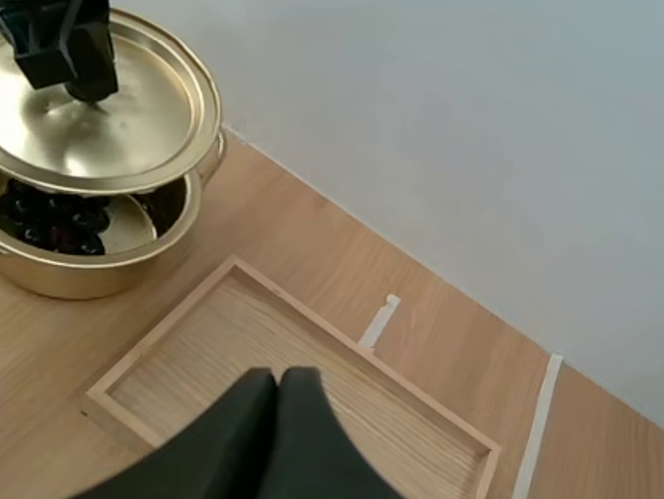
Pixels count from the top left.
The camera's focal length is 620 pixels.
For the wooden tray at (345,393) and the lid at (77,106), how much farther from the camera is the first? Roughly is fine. 84 millimetres
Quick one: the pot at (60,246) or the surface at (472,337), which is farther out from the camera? the surface at (472,337)
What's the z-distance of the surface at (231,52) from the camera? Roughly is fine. 574 millimetres
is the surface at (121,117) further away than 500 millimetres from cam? no
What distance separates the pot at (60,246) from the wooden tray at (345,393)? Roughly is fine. 228 millimetres
